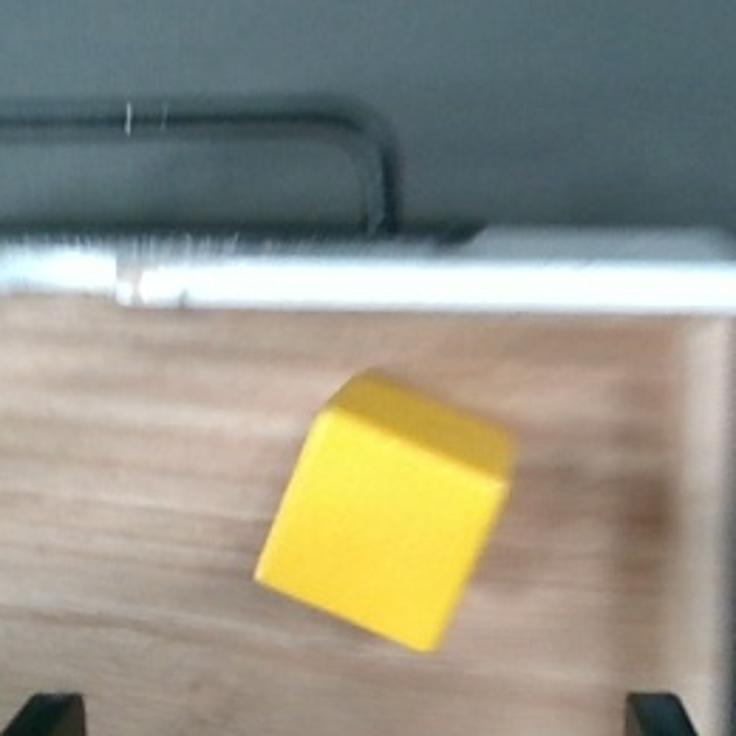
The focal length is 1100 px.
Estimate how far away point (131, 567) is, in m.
0.316
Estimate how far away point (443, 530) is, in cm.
26.4
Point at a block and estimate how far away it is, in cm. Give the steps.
Location: (386, 510)
Opposite edges: (342, 618), (436, 399)
Apparent size = √((436 - 342)² + (618 - 399)²) = 238 px
Actual size ≈ 6.1 cm
Distance = focal length × actual size / apparent size = 1100 × 6.1 / 238 = 28.2 cm
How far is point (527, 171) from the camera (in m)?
0.400
